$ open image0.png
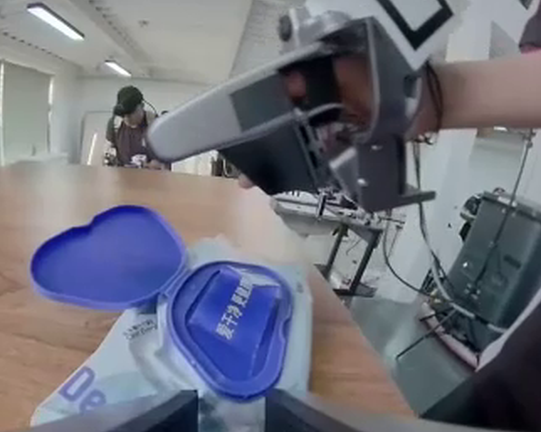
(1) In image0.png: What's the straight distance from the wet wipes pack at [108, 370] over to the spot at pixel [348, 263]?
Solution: 2183mm
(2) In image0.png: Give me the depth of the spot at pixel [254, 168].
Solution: 158mm
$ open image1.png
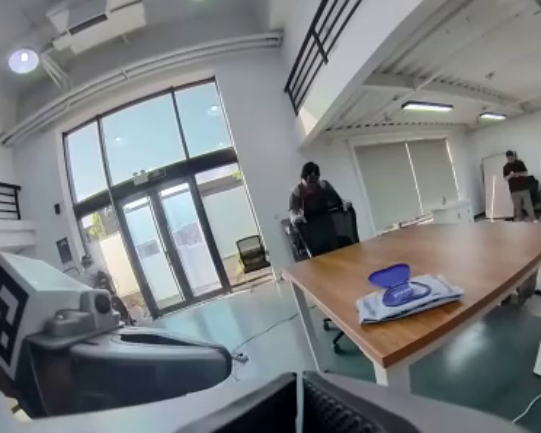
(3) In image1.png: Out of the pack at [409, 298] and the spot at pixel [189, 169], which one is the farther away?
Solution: The spot at pixel [189, 169]
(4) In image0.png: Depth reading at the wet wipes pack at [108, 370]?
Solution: 80mm
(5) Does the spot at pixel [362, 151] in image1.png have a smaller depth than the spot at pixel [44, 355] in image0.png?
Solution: No
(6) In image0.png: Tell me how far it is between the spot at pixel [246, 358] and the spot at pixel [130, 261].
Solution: 93mm
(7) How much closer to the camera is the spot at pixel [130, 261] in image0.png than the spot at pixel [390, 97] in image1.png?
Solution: 3117mm
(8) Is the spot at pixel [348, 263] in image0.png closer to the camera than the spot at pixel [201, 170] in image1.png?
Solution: Yes
